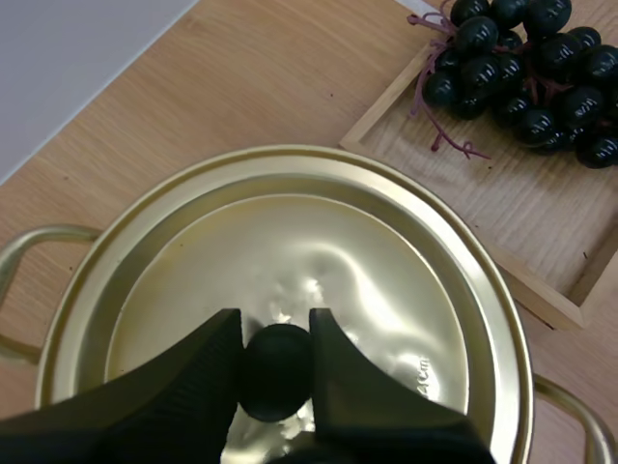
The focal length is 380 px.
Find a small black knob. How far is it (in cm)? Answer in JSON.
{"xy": [274, 382], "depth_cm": 11.4}
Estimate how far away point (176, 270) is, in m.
0.146
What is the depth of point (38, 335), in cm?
20.7
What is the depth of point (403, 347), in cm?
14.0
